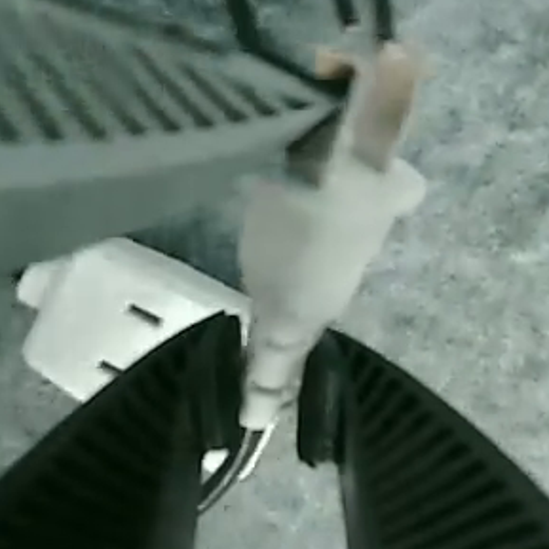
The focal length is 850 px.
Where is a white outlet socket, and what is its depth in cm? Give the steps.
Location: (111, 312)
Opposite edges: (23, 345), (208, 277)
Apparent size = √((208 - 23)² + (345 - 277)²) = 197 px
Real size ≈ 3.6 cm
Depth = focal length × real size / apparent size = 850 × 3.6 / 197 = 15.5 cm
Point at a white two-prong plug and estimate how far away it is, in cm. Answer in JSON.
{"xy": [321, 213], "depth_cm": 9.9}
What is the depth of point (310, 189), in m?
0.10
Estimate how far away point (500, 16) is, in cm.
17.6
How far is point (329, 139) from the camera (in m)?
0.10
